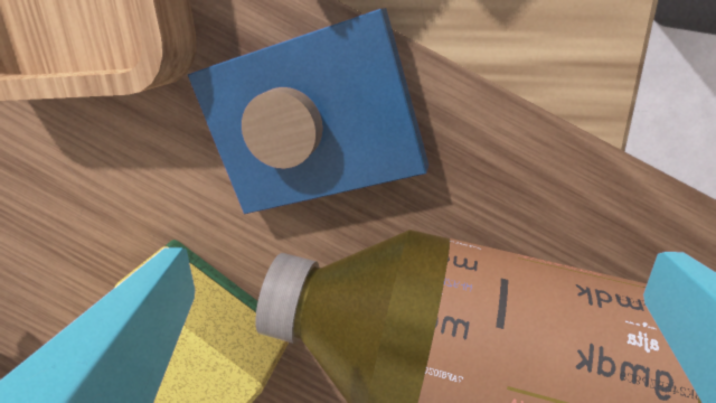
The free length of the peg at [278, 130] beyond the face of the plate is 0.9 cm.
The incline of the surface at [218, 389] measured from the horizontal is 0 deg.
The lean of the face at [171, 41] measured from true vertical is 0 deg.
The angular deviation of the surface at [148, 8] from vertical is 88 deg.
